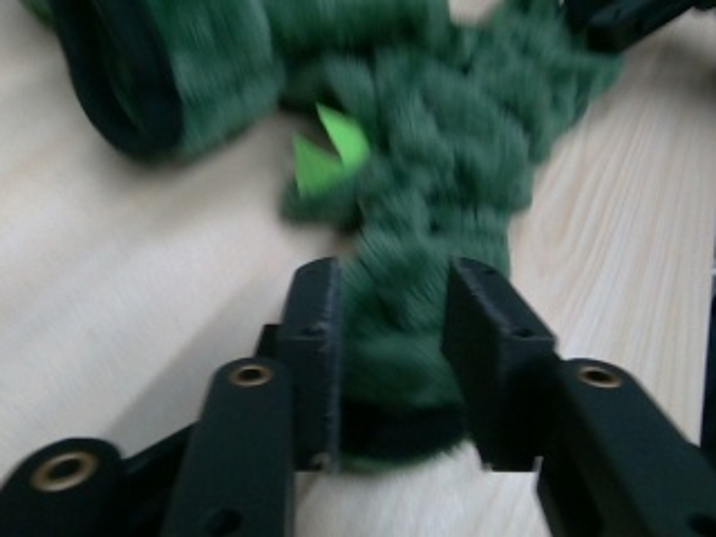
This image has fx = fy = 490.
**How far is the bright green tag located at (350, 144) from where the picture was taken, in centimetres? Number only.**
15.9

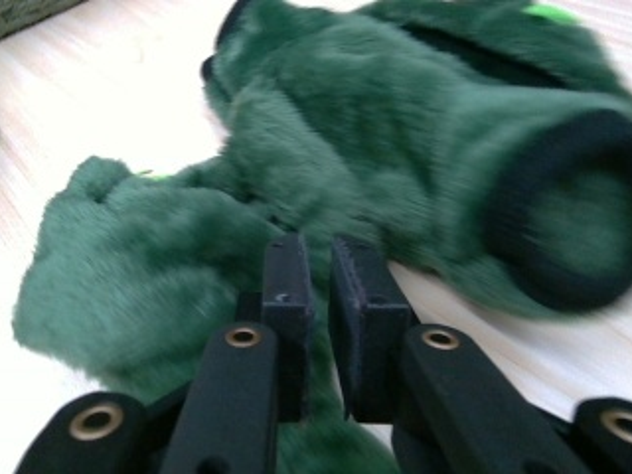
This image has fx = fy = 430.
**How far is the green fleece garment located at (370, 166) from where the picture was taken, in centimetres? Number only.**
14.3

